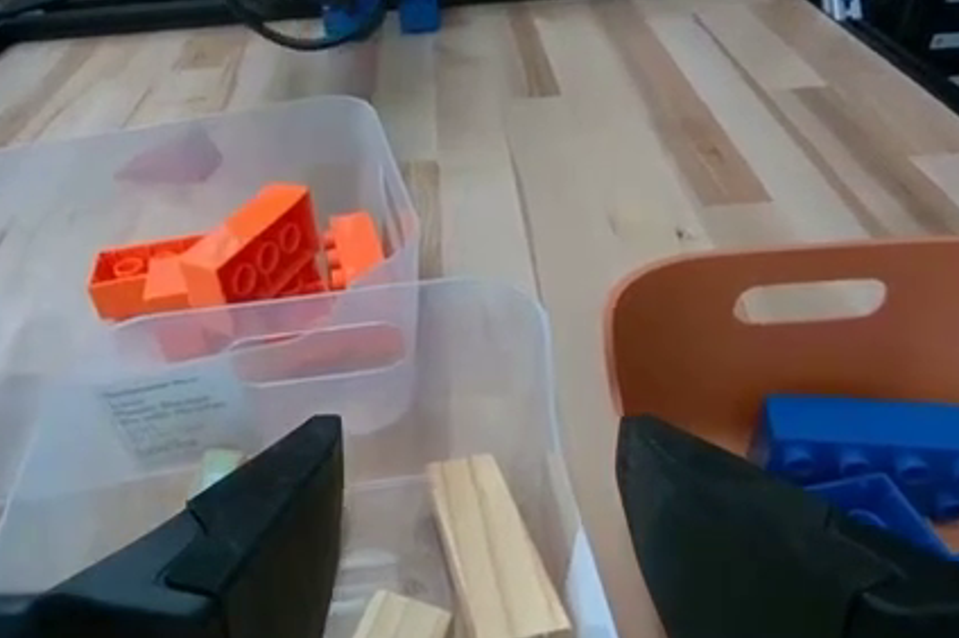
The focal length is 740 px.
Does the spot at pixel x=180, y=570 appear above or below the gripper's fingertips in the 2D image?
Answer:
Below
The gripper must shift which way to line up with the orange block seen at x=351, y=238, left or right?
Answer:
left
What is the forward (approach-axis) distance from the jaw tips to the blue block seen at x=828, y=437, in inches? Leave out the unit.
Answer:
3.9
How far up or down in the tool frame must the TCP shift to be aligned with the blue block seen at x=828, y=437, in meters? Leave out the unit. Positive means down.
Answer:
0.052
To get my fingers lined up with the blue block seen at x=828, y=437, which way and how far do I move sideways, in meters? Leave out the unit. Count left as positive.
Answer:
-0.116
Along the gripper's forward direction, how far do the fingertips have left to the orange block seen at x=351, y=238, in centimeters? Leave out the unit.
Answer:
21.9
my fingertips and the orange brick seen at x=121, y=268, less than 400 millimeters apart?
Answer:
Yes
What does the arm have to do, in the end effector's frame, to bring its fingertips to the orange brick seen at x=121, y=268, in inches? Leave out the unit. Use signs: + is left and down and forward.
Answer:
(5.8, 1.5, 9.2)
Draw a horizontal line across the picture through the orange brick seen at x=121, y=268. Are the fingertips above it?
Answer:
No
